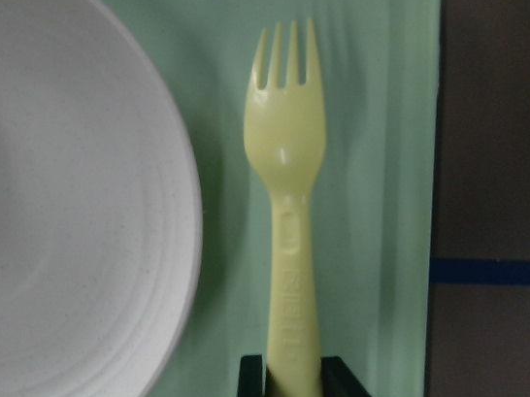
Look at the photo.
(1) How much lateral travel brings the tool tip in line with the fork at pixel column 288, row 182? (in cm)
Solution: 0.2 to the left
(2) How far to go forward till I'm level with the fork at pixel column 288, row 182? (in cm) Leave out the unit.
Solution: 1.3
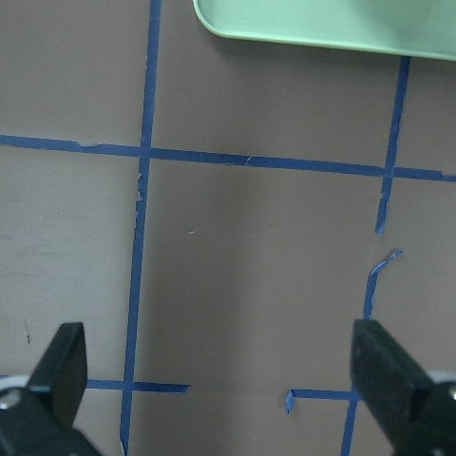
(3) How much lateral travel brings the tool tip in line with the green tray at pixel column 300, row 25? (in cm)
Solution: 8.8 to the right
(4) How far to go forward till I'm level with the green tray at pixel column 300, row 25? (in cm) Leave out the unit.
Solution: 29.2
